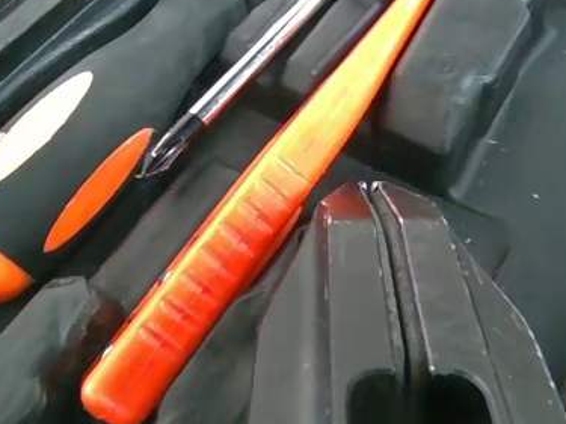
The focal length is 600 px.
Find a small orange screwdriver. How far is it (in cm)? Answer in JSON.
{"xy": [263, 202], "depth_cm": 10.0}
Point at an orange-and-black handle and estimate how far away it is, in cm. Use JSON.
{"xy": [38, 171], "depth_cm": 10.6}
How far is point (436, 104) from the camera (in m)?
0.11
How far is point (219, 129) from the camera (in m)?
0.12
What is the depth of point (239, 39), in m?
0.13
